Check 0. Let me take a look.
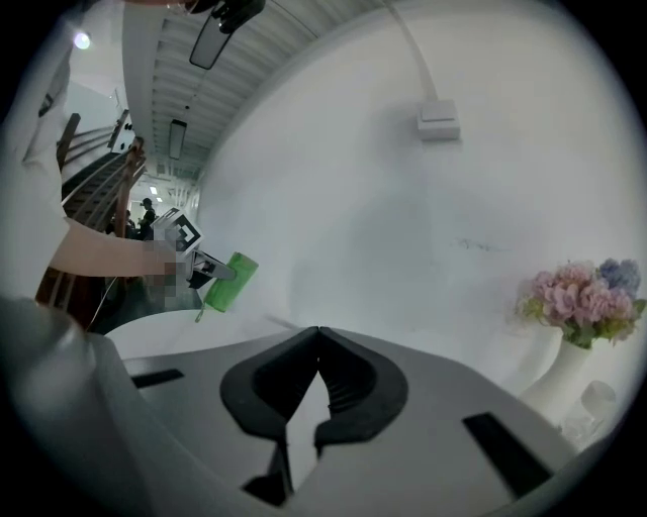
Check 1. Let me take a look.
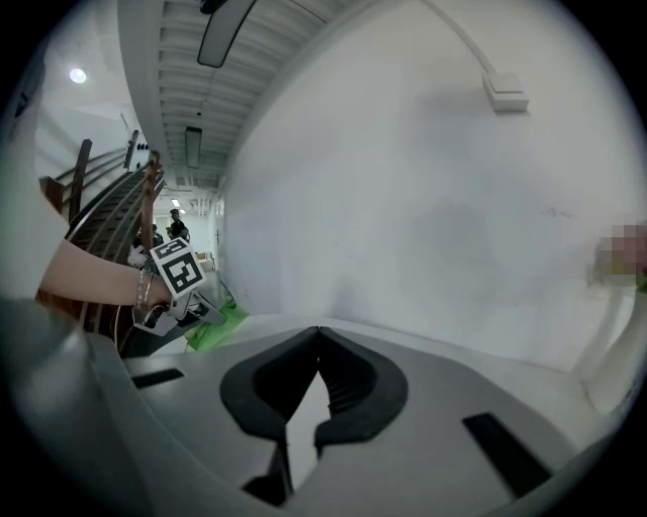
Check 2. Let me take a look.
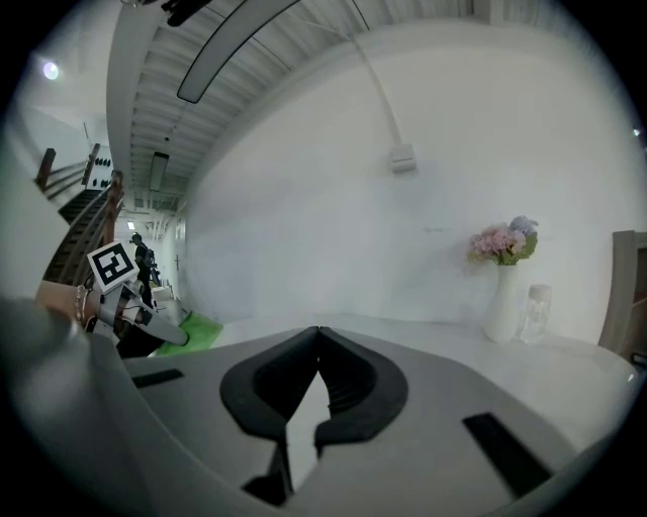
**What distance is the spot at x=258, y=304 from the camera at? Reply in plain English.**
Close to 91.9cm.

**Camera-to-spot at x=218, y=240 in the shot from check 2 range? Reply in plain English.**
Somewhere near 123.7cm.

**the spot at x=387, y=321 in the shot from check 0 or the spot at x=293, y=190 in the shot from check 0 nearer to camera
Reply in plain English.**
That's the spot at x=387, y=321 in the shot from check 0.

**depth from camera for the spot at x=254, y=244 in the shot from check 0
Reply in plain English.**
Approximately 68.9cm.

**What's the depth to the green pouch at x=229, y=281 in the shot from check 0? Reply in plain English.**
32.5cm.

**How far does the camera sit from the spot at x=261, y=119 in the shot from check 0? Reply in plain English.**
Looks like 78.2cm.

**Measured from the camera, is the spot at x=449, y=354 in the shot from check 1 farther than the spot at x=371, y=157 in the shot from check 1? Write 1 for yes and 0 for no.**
0

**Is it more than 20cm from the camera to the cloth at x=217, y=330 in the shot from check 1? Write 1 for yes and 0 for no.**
1

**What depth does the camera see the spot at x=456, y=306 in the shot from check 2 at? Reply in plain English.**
38.9cm.

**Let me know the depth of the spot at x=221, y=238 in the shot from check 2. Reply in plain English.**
It's about 120.1cm away.

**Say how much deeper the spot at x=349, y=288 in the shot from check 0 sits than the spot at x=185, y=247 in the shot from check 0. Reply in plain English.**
16.3cm more distance.

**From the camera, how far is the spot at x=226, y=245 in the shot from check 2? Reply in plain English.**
Around 114.4cm.

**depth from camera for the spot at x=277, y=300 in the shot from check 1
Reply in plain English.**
Estimated at 90.1cm.

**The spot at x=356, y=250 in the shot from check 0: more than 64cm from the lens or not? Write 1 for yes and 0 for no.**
0

